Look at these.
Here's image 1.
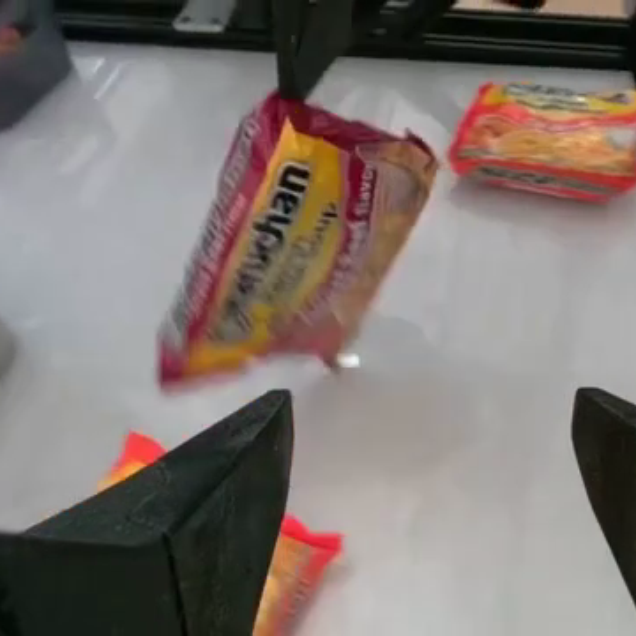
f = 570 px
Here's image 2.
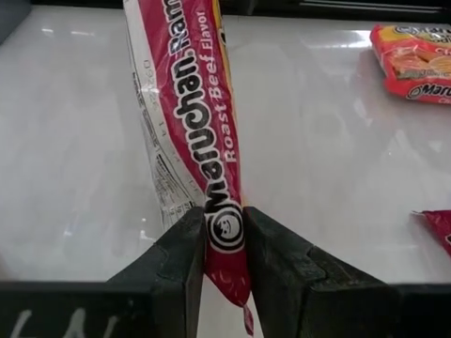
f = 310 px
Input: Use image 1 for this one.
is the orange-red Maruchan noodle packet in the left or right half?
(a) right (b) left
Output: (a)
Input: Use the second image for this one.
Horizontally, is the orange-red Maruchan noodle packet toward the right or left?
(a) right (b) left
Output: (a)
